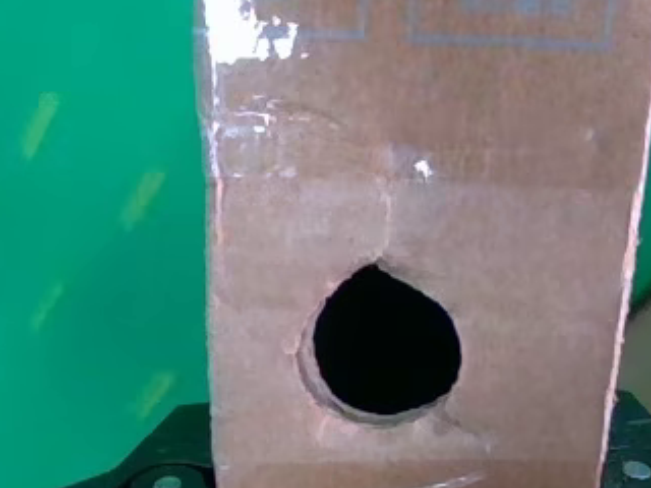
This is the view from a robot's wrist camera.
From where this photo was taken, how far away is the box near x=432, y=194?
~10 centimetres
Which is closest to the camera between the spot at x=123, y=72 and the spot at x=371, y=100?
the spot at x=371, y=100
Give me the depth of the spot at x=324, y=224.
~10 centimetres
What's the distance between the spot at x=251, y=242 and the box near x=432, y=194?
~2 centimetres
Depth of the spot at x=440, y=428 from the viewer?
~11 centimetres
